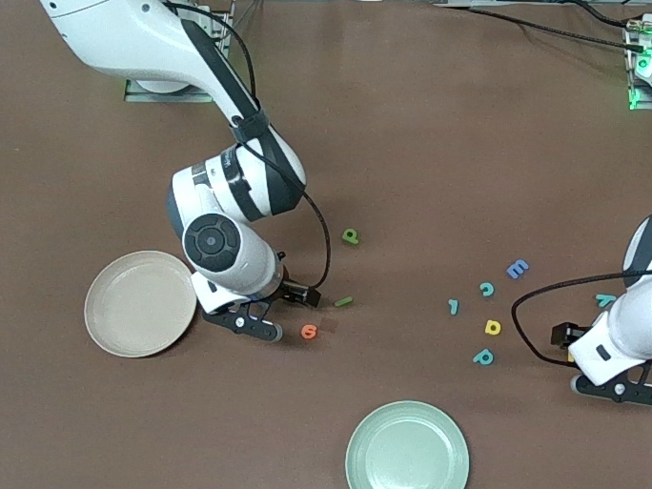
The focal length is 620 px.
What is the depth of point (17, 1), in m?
1.336
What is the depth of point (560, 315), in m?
1.115
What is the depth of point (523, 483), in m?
1.021
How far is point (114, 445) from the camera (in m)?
1.038
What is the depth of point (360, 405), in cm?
106.3
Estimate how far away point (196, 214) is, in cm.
76.3
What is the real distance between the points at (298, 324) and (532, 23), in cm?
80.9
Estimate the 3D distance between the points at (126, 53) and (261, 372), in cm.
56.1
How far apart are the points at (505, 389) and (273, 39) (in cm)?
87.8
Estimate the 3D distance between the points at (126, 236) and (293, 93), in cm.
43.4
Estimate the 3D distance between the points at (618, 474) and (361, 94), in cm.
86.8
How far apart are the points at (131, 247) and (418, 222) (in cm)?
53.9
